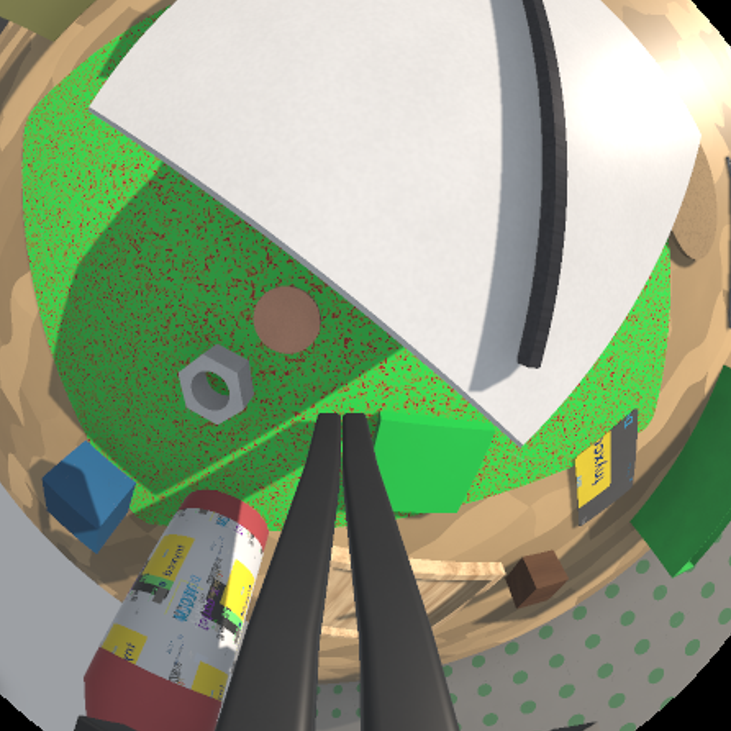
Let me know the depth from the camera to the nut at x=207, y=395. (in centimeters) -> 11.2 centimeters.
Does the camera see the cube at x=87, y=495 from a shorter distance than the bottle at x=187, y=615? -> Nope.
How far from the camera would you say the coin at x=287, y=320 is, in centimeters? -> 10.7 centimeters.
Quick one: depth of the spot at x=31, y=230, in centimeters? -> 8.2 centimeters.
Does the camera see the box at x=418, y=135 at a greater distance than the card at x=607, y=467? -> Nope.
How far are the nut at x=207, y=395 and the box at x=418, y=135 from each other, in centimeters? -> 11.7 centimeters.
